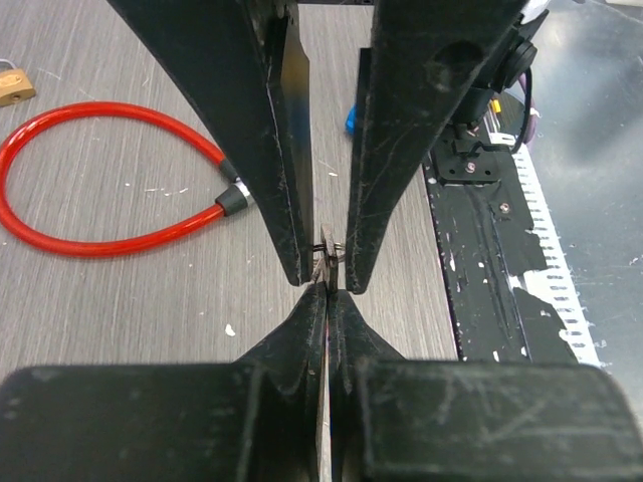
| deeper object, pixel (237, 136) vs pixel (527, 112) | pixel (527, 112) |
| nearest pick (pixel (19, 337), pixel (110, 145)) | pixel (19, 337) |
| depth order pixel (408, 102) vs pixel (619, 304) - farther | pixel (619, 304) |
